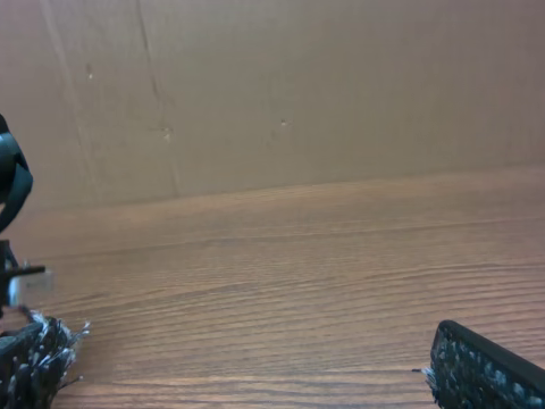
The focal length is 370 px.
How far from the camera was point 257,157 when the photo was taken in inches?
24.44

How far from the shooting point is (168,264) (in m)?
0.460

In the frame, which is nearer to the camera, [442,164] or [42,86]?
[42,86]

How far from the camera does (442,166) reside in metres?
0.640

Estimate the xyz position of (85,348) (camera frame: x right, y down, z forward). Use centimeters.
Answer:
(-17.9, 13.7, 34.2)

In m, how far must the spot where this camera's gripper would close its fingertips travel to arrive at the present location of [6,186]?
0.238

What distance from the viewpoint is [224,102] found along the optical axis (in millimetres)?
581

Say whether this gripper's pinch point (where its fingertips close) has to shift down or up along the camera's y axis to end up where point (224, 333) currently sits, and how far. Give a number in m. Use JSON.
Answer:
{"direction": "down", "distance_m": 0.087}

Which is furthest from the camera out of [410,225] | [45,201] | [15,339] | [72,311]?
[45,201]

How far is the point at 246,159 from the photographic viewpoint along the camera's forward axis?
2.041 feet

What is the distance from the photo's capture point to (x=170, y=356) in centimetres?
32.7

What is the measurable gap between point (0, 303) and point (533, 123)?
2.437ft

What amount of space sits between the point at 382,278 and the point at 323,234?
0.362 ft

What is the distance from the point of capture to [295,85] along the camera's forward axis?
22.58 inches

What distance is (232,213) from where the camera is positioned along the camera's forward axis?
0.571 m

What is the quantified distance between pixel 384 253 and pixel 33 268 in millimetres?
360

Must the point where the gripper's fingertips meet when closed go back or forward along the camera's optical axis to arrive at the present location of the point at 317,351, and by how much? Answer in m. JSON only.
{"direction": "forward", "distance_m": 0.223}

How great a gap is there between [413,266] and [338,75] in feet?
1.030

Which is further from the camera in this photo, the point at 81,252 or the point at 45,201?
the point at 45,201

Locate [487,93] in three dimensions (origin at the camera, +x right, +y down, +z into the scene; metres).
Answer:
(0.336, -0.174, 0.589)

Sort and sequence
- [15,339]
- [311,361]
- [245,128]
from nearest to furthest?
[15,339] → [311,361] → [245,128]

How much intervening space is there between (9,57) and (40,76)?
0.050m

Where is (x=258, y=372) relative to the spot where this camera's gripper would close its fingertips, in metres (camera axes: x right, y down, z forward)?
(-0.007, 0.104, 0.210)

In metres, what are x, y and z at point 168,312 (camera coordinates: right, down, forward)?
(-0.108, 0.113, 0.378)

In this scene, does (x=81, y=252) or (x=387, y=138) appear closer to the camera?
(x=81, y=252)

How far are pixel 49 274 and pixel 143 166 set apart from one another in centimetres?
33.3

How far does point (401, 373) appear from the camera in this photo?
0.291 metres
